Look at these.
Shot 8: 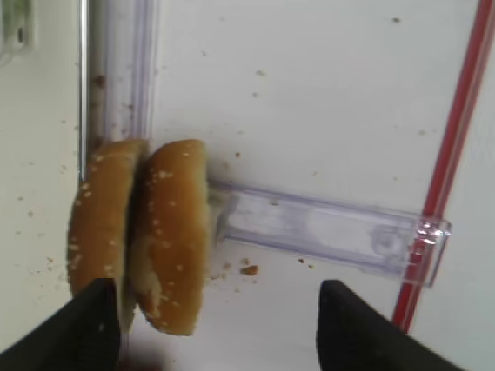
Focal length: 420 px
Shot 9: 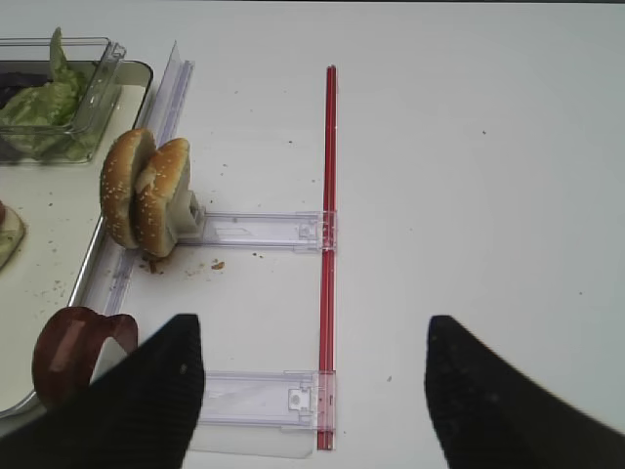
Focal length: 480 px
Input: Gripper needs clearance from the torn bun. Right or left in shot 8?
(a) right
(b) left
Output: a
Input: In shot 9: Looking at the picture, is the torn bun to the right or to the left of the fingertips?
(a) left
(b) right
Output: a
